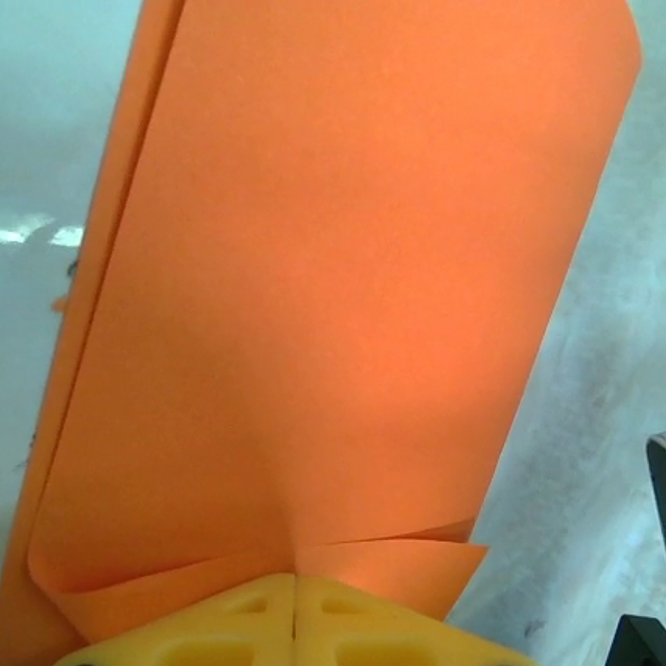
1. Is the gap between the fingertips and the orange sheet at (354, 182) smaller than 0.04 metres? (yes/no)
no
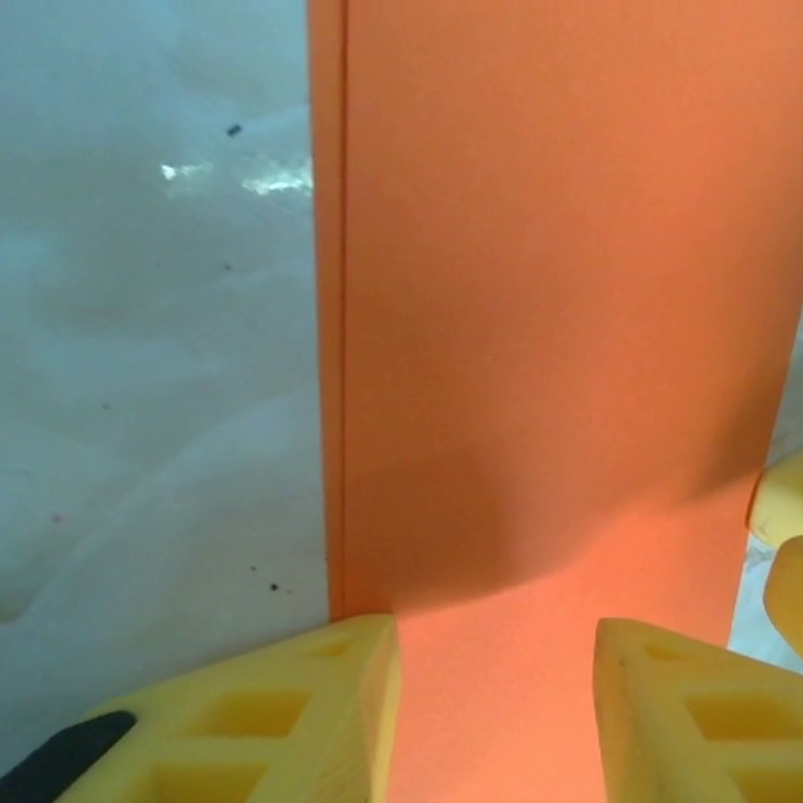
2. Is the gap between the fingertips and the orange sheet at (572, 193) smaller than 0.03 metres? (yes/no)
no
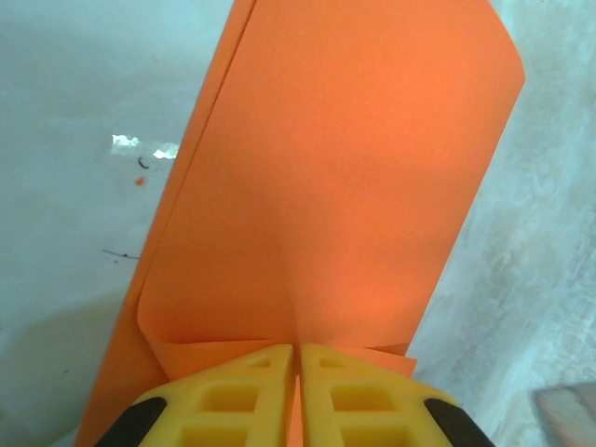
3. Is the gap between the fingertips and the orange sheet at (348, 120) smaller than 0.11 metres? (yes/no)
yes
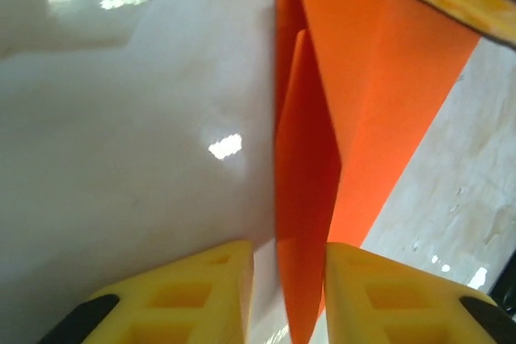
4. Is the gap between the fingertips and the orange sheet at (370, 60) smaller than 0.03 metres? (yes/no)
no
